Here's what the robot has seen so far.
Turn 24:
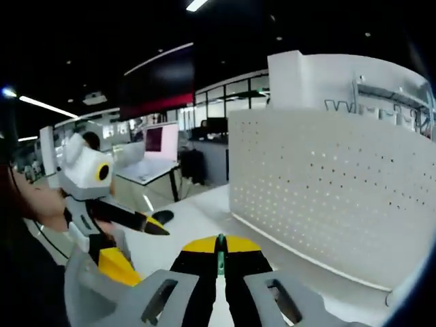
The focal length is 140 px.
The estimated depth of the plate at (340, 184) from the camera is 21 centimetres.
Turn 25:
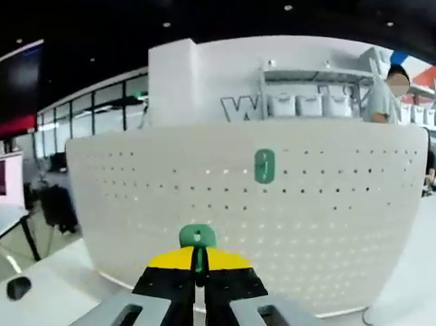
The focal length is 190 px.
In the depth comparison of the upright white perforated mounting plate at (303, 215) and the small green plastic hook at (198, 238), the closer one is the small green plastic hook.
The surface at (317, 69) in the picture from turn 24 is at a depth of 171 centimetres.
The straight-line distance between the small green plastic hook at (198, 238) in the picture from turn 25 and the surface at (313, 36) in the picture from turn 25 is 319 centimetres.
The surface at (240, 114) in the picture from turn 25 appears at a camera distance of 264 centimetres.
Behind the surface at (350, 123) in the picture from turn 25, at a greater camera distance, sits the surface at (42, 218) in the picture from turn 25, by 175 centimetres.
